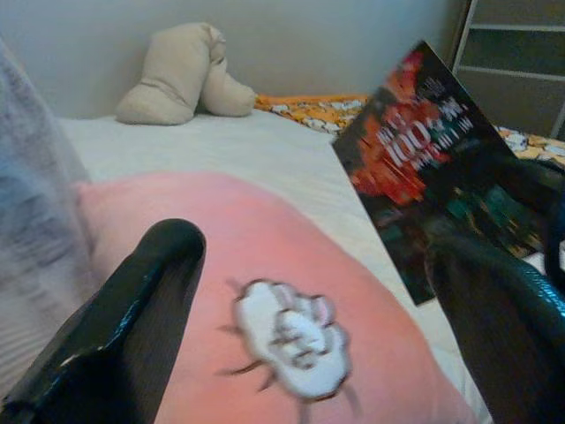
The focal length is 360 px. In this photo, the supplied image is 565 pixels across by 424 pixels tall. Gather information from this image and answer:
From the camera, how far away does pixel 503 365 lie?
72 mm

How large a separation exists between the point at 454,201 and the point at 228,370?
0.222m

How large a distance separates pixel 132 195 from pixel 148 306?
1.112ft

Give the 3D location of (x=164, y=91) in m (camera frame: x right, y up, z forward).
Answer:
(-0.378, 0.380, 1.119)

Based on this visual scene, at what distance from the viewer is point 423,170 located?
31.8 cm

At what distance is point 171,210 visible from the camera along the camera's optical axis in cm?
32.9

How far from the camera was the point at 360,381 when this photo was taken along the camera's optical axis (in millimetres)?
219

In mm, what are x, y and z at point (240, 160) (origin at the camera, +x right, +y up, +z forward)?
(-111, 129, 888)

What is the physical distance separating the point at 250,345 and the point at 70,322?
0.156 meters

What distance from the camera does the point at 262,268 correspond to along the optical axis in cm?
26.0

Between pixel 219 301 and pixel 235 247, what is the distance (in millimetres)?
56

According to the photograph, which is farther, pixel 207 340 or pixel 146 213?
pixel 146 213

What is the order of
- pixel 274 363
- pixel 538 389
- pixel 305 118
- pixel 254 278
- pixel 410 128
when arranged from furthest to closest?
pixel 305 118 → pixel 410 128 → pixel 254 278 → pixel 274 363 → pixel 538 389

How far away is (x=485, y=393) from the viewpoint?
7.8 cm

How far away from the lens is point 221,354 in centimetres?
20.0

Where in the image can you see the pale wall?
[309,45]

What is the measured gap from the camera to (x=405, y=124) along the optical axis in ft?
1.074

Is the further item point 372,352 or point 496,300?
point 372,352
